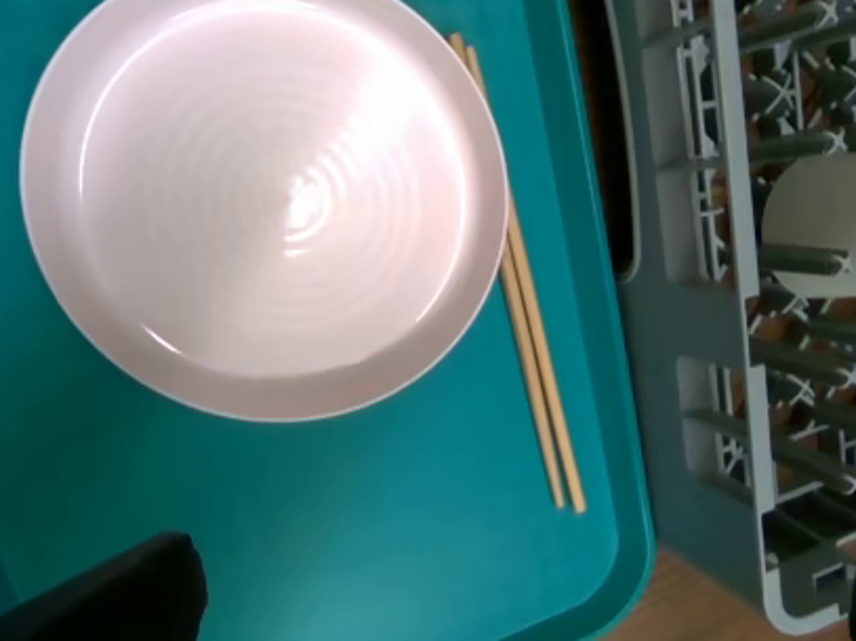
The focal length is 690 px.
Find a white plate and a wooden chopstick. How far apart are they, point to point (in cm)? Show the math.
White plate: pixel (263, 169), depth: about 28.7 cm
Wooden chopstick: pixel (520, 291), depth: about 33.7 cm
Gap in the image plane: about 11.8 cm
Depth gap = 33.7 - 28.7 = 5.0 cm
Total distance = sqrt(gap in the image plane^2 + depth gap^2) = sqrt(11.8^2 + 5.0^2) = 12.8 cm
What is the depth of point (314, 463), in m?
0.316
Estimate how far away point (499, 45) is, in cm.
31.9
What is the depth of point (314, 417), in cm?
29.5
